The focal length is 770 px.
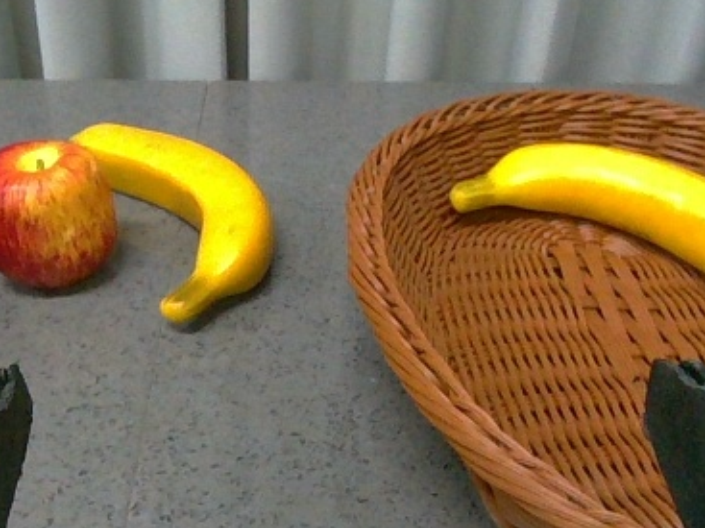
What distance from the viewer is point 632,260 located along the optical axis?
406mm

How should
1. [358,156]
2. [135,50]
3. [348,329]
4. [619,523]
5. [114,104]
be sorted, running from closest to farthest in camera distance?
[619,523] → [348,329] → [358,156] → [114,104] → [135,50]

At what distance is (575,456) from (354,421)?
0.269 ft

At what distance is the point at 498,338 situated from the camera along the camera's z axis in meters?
0.346

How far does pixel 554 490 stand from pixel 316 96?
17.79 inches

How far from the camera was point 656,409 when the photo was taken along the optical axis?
0.343ft

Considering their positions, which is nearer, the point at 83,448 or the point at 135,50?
the point at 83,448

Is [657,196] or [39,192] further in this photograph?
[657,196]

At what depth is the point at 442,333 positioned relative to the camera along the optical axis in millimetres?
344

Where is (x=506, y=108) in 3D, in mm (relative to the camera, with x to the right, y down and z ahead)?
(83, -86, 428)

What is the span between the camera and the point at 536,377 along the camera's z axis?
0.327m

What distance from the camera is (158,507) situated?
271 millimetres

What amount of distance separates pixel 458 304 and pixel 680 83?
1.473 ft

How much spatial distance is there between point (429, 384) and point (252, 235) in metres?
0.159

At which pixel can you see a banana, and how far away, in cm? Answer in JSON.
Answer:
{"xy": [656, 214], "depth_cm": 39.9}

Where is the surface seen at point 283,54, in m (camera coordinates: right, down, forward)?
(-0.059, -0.179, 0.641)

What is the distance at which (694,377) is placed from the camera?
99 millimetres

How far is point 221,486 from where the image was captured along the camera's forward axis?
0.282 meters
